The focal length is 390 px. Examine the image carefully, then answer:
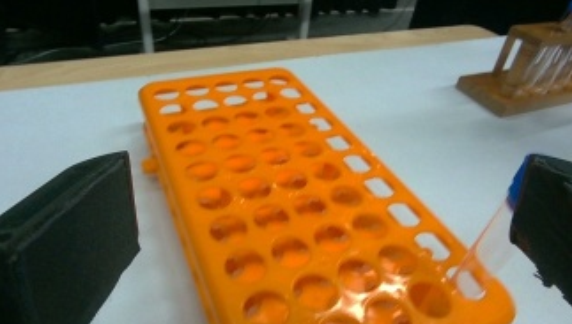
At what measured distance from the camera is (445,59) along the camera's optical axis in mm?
504

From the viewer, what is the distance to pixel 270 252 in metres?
0.176

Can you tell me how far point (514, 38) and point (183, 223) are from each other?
35.9 cm

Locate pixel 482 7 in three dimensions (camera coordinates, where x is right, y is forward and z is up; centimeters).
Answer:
(68.5, 131.8, 53.7)

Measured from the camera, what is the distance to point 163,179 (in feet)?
0.735

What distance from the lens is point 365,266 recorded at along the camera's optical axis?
0.178 m

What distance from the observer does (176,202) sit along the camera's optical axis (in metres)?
0.201

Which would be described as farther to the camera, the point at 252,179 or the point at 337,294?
the point at 252,179

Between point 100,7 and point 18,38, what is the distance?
401mm

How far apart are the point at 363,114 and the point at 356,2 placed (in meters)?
2.428

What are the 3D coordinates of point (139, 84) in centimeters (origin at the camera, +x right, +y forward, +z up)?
(-14.5, 37.7, 7.7)

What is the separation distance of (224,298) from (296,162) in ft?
0.316

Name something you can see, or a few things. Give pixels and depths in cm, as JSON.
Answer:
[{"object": "wooden tube stand", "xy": [489, 91], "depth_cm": 41.0}]

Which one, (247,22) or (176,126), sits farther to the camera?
(247,22)

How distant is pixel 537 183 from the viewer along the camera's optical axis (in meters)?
0.080

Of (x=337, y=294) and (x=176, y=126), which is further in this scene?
(x=176, y=126)

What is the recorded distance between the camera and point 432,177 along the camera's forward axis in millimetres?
309

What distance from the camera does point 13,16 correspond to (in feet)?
5.489
